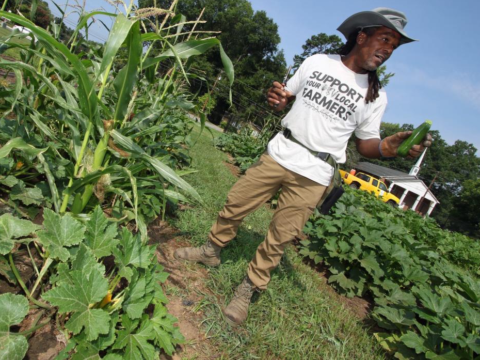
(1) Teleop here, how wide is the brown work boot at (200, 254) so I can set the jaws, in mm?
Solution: Approximately 92 millimetres.
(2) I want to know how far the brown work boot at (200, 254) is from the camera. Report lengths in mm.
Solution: Approximately 1964 millimetres.
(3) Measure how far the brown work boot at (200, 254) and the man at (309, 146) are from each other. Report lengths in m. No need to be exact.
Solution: Approximately 0.85 metres.
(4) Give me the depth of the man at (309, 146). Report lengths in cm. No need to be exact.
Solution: Approximately 175 centimetres.
